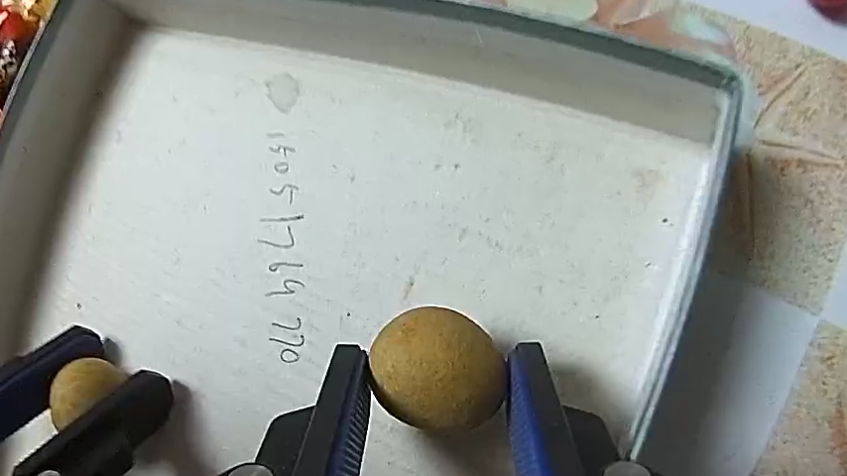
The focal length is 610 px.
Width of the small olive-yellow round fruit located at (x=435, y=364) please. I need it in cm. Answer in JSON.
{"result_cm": 2.6}
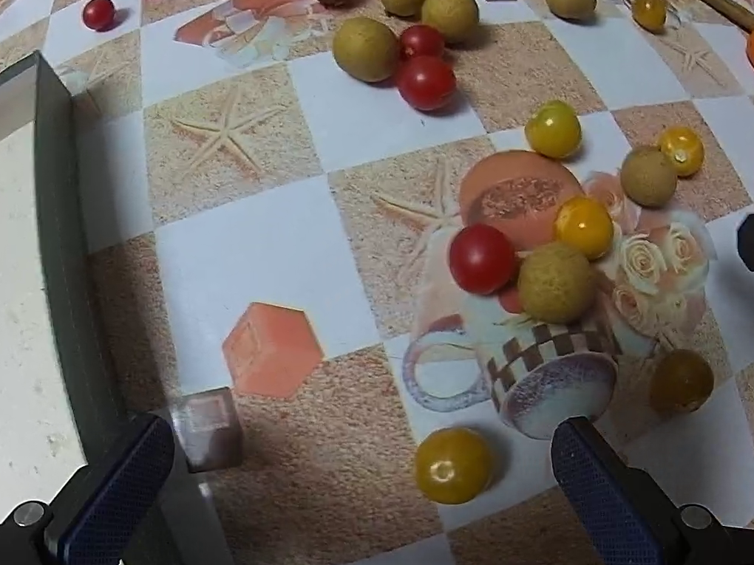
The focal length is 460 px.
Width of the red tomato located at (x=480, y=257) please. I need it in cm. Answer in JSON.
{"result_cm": 2.1}
